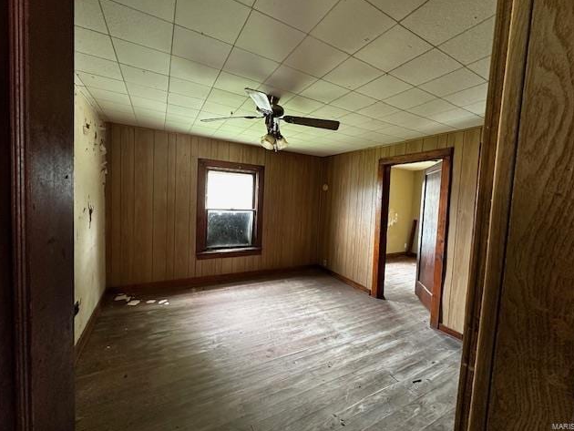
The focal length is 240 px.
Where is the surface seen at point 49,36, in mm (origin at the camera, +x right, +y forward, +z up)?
(-485, 492, 365)

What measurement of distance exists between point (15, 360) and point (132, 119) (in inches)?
135

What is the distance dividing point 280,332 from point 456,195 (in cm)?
258

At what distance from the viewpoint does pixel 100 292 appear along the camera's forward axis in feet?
10.0

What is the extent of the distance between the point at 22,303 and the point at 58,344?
0.21 meters

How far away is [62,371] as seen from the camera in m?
0.57

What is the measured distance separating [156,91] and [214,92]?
0.55 m

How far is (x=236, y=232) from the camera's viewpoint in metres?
4.41

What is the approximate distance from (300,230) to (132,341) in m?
3.28

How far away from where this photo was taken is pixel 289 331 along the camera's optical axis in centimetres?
271

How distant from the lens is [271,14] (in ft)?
4.04

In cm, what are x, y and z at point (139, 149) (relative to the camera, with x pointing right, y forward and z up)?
(-210, 344, 94)

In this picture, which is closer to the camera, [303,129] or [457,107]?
[457,107]

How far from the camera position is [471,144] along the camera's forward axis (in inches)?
107

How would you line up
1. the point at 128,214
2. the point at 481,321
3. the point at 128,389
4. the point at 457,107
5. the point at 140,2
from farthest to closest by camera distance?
the point at 128,214 > the point at 457,107 > the point at 128,389 > the point at 140,2 > the point at 481,321

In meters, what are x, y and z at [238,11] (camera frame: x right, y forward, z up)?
(-0.25, 1.23, 1.04)

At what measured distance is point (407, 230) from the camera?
6.88 meters

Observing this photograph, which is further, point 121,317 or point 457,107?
point 121,317

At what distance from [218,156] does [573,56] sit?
3.97 metres

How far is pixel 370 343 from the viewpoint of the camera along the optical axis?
2.52 metres

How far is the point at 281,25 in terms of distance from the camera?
1.31 meters

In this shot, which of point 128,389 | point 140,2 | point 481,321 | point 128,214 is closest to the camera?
point 481,321

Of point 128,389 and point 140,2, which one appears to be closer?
point 140,2
